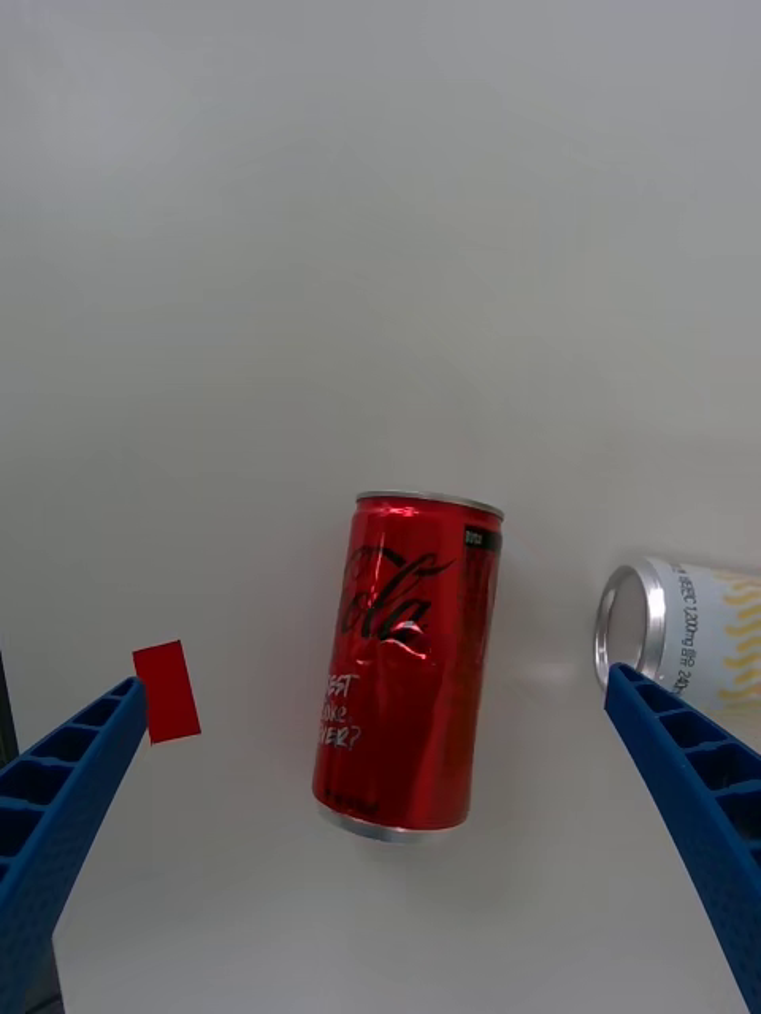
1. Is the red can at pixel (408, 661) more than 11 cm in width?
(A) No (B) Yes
A
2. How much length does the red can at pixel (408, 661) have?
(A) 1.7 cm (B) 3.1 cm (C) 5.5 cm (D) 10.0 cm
D
